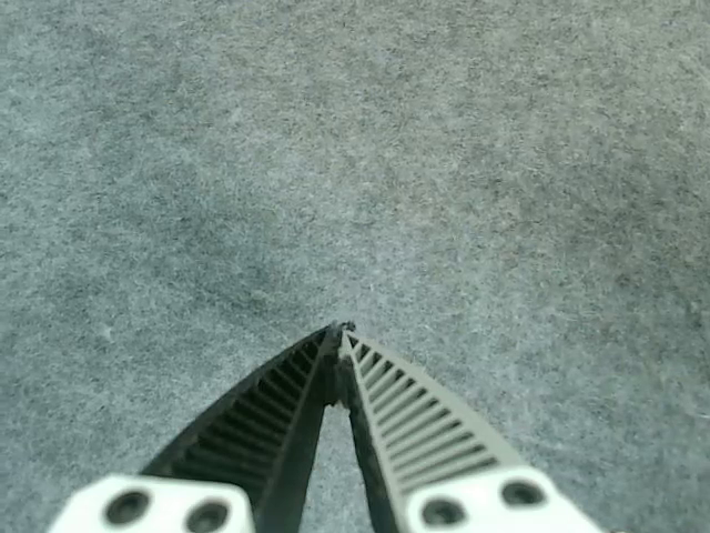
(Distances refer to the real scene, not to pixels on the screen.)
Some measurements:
Going straight from the spot at 355,78 to the spot at 114,281 covers 14.2 cm.
By my estimate, the spot at 446,177 is 22.6 cm from the camera.
The spot at 355,78 has a depth from the camera of 24.2 cm.
The spot at 87,343 lies at a distance from the spot at 446,177 of about 16.2 cm.
The straight-line distance between the spot at 193,191 and the spot at 198,311 is 5.3 cm.
Looking through the camera, the spot at 114,281 is about 19.9 cm away.
By my estimate, the spot at 193,191 is 21.5 cm from the camera.
